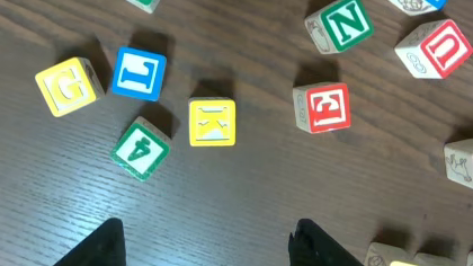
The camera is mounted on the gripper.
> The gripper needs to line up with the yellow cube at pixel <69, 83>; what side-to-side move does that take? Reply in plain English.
Roughly 0.086 metres left for the yellow cube at pixel <69, 83>.
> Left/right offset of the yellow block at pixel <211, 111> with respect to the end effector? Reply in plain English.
Best guess: 0.004 metres right.
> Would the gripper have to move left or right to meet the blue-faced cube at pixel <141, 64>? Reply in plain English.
I'm going with left.
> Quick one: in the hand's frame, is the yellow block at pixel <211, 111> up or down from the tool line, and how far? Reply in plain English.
The up/down offset of the yellow block at pixel <211, 111> from the tool axis, in the end effector's frame, is 0.034 metres down.
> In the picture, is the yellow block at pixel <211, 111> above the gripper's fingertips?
Yes.
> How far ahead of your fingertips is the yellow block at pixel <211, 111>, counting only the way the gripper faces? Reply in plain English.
Something like 0.145 metres.
